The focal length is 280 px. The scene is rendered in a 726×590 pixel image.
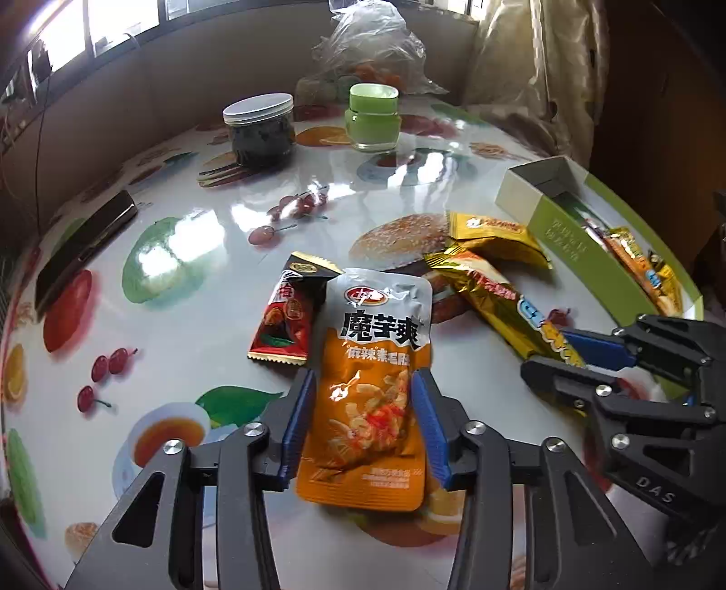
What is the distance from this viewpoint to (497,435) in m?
0.070

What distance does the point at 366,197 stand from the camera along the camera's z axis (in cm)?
20.6

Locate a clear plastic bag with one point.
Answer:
[368,50]

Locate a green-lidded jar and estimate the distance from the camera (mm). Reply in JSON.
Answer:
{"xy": [373, 118], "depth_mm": 221}

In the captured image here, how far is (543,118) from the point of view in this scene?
1.483ft

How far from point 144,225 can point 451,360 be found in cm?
26.9

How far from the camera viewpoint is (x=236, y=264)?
16.6 cm

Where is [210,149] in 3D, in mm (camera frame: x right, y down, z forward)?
(-183, -189, 266)

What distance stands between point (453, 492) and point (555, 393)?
66mm

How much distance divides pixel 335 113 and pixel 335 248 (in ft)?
0.908

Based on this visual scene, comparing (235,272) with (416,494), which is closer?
(416,494)

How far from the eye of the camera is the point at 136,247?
0.576ft

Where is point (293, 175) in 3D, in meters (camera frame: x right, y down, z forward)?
(-0.059, -0.114, 0.222)

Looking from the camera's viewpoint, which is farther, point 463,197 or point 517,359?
point 463,197

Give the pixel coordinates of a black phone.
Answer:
(86, 245)

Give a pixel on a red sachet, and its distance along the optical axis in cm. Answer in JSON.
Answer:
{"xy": [286, 318], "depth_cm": 12.4}

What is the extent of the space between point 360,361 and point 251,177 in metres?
0.199

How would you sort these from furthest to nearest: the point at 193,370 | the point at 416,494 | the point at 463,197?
the point at 463,197, the point at 193,370, the point at 416,494

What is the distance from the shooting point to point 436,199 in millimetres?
210

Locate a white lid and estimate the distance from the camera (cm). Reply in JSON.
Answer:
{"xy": [258, 108], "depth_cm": 19.3}

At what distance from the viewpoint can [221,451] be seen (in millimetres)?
63

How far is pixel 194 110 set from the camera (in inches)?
12.72
